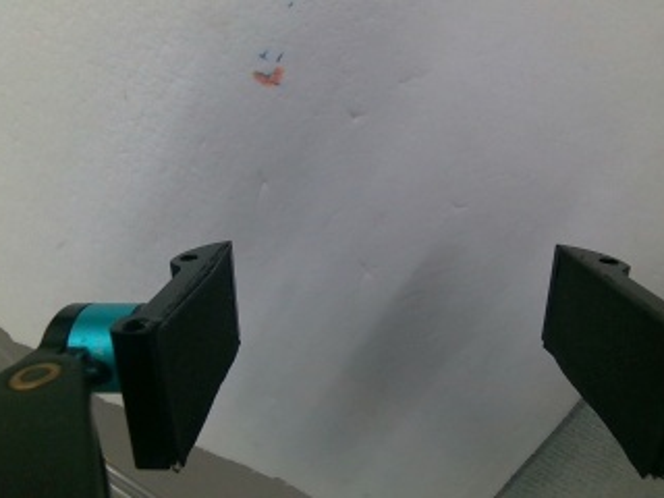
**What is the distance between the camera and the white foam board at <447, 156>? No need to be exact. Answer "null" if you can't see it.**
That's 133mm.

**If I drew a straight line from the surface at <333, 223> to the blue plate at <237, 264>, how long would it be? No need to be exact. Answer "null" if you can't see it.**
null

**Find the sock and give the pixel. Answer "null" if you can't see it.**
null

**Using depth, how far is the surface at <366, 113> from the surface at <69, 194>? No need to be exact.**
Roughly 99mm.

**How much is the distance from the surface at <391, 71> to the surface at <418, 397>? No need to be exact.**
I'd say 103mm.

